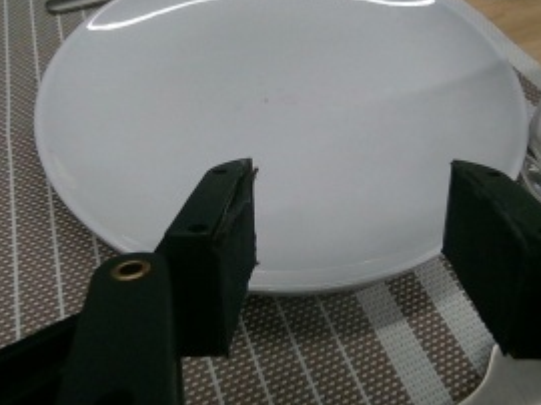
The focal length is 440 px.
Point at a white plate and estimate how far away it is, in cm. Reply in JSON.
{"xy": [295, 63], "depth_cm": 21.3}
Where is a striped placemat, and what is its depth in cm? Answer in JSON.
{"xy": [381, 345], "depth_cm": 13.6}
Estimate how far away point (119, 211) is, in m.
0.14
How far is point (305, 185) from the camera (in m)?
0.17
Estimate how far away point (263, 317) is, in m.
0.14
